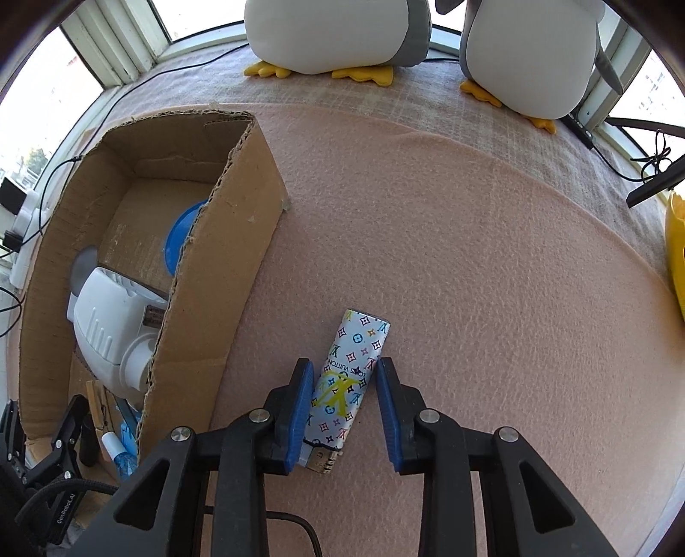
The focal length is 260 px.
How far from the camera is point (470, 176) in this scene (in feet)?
0.48

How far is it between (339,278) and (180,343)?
8.3cm

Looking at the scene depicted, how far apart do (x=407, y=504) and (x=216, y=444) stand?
10.7cm

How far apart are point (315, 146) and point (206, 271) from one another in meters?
0.12

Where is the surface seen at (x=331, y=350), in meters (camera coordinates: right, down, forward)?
(-0.006, 0.024, 0.117)

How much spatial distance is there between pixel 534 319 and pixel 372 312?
97 millimetres

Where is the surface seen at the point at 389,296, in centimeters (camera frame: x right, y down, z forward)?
(2.3, -0.1, 13.2)

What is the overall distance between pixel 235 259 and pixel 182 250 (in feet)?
0.11

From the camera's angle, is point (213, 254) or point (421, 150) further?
point (421, 150)

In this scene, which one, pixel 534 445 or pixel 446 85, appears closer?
pixel 534 445

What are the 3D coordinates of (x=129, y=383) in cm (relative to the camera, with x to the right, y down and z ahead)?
(-9.5, 3.8, 8.4)

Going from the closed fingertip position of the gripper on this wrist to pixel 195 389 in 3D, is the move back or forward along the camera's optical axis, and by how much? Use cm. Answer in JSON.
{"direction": "back", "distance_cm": 3.4}

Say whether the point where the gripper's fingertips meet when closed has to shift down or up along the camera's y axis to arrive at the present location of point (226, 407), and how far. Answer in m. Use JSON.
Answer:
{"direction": "down", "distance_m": 0.022}

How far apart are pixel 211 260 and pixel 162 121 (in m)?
0.10

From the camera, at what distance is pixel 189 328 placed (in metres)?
0.08

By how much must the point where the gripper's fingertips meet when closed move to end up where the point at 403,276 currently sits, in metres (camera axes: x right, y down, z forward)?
(0.030, -0.048, 0.005)

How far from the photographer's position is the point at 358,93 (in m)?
0.17

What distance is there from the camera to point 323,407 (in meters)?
0.11

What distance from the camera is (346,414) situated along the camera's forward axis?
4.32 inches

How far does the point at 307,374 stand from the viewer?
10.2 centimetres

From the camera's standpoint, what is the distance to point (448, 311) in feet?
0.42

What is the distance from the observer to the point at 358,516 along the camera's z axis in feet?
0.35

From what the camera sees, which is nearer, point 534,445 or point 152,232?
point 534,445

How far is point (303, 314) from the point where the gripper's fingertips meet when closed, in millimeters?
36

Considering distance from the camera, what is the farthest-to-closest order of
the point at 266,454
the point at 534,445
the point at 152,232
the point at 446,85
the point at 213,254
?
the point at 446,85 > the point at 152,232 > the point at 534,445 > the point at 213,254 > the point at 266,454

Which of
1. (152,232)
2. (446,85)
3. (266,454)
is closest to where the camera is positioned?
(266,454)

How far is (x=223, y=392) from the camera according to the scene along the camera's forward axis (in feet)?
0.41
